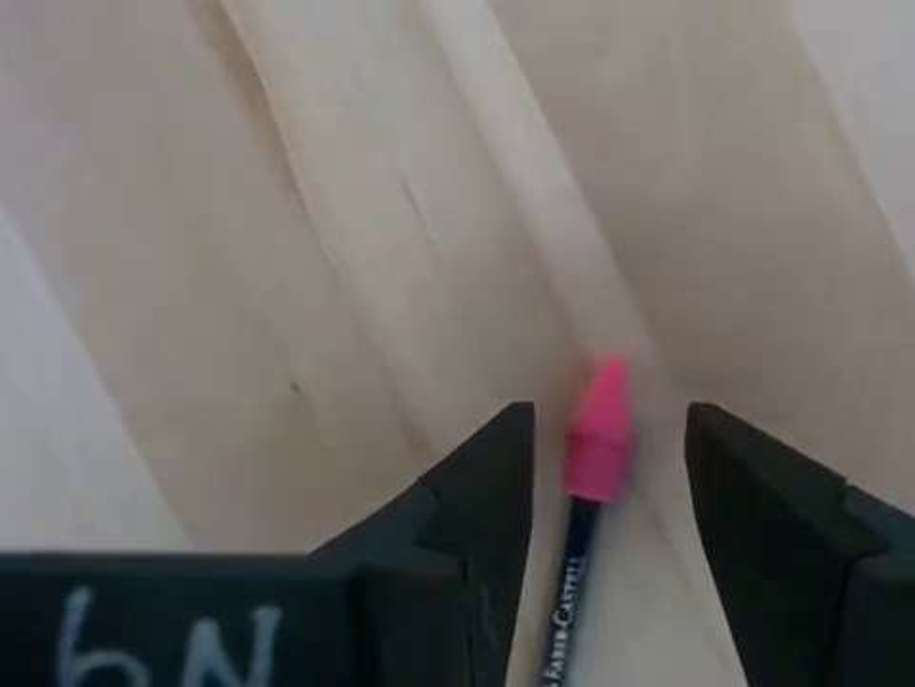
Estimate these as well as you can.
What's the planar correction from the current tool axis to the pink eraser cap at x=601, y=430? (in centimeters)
Left 0.1 cm, up 0.2 cm
